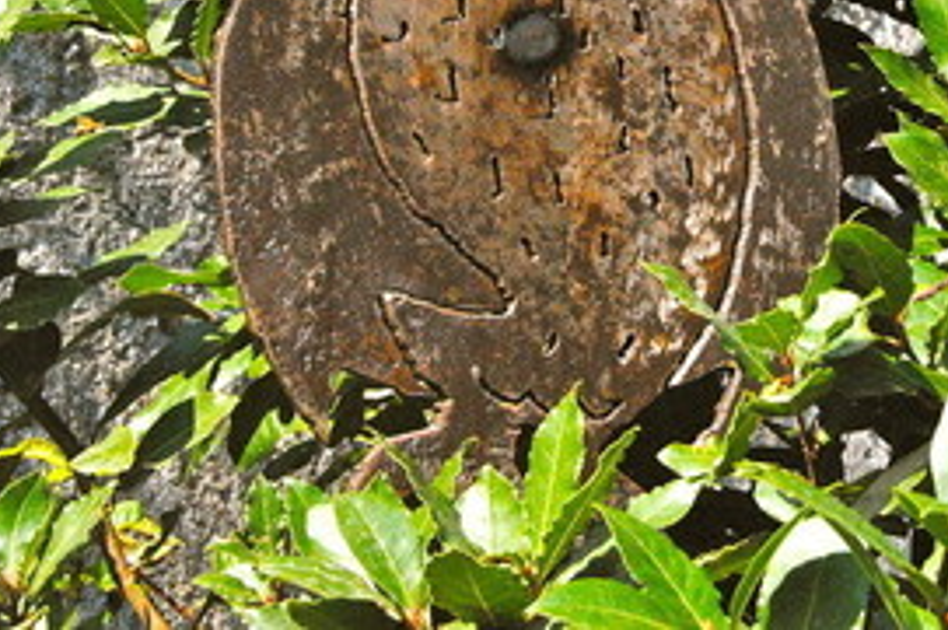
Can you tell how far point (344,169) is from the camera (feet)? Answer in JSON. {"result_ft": 4.7}
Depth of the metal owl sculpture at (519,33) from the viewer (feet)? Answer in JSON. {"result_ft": 4.8}
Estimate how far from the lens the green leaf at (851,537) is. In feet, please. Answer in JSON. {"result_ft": 4.2}
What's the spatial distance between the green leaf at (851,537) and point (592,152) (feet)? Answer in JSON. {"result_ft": 0.8}
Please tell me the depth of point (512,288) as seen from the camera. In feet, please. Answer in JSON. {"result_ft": 4.8}
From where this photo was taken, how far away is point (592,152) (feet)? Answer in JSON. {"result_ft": 4.9}
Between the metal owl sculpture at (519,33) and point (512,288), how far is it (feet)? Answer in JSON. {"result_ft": 0.4}
